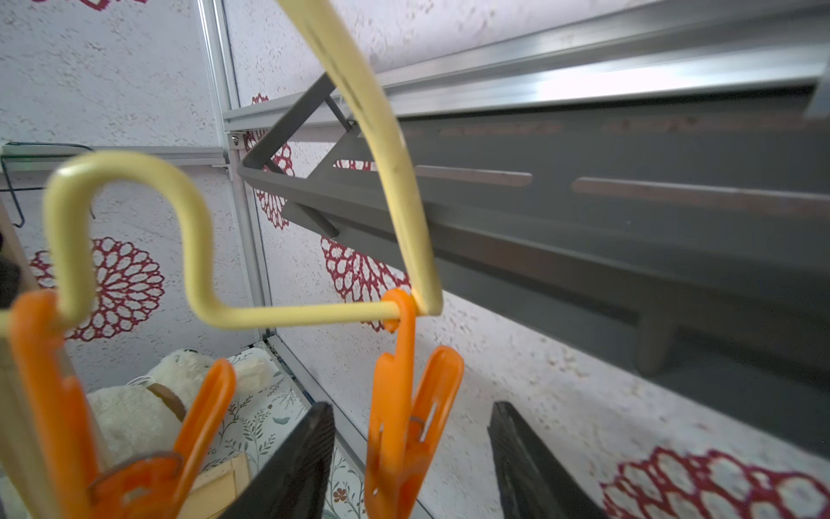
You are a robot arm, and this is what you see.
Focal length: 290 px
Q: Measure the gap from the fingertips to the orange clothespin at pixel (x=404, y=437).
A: 0.6 centimeters
